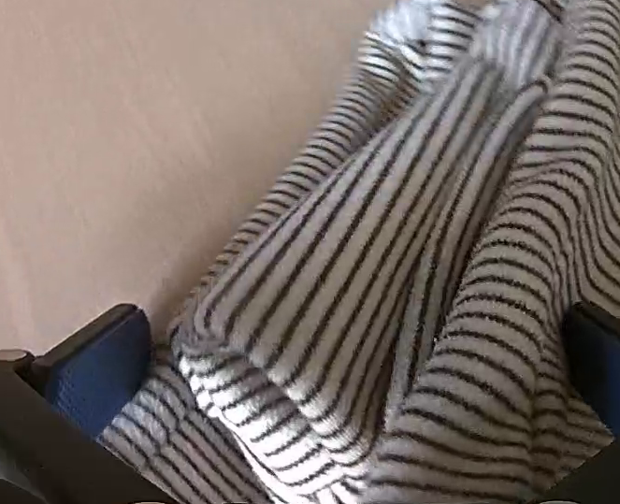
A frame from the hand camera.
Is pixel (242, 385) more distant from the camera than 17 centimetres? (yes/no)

No.

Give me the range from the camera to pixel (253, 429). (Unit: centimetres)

Estimated at 12.2 centimetres.

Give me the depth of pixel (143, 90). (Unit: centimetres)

The depth is 19.2 centimetres.

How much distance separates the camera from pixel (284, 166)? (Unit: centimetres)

I'd estimate 19.9 centimetres.

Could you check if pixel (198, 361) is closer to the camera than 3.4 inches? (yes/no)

No.

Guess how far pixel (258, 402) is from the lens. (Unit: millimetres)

It's 119 millimetres away.

